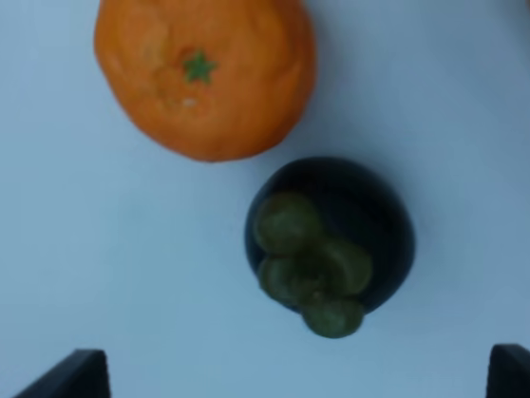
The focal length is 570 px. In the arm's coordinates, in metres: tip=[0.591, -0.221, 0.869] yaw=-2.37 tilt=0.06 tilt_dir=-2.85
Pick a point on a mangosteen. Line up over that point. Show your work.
Mangosteen: pixel (330, 242)
Going straight down, the gripper lands at: (281, 230)
Error right in the picture: about 0.016 m
Error up in the picture: about -0.003 m
Picture right, in the arm's axes = (cos(yaw), sin(yaw)) = (cos(-2.37), sin(-2.37)) = (-0.717, -0.697)
Picture up, in the arm's axes = (-sin(yaw), cos(yaw)) = (0.697, -0.717)
Move = error right * picture right + error up * picture up = 0.016 * (-0.717, -0.697) + (-0.003) * (0.697, -0.717) = (-0.014, -0.009) m
Goal = tip + move = (0.591, -0.221) + (-0.014, -0.009) = (0.577, -0.230) m
Length of the move = sqrt((-0.014)^2 + (-0.009)^2) = 0.017 m
Lined up before the move (within 0.02 m)? 0.017 < 0.02, so yes
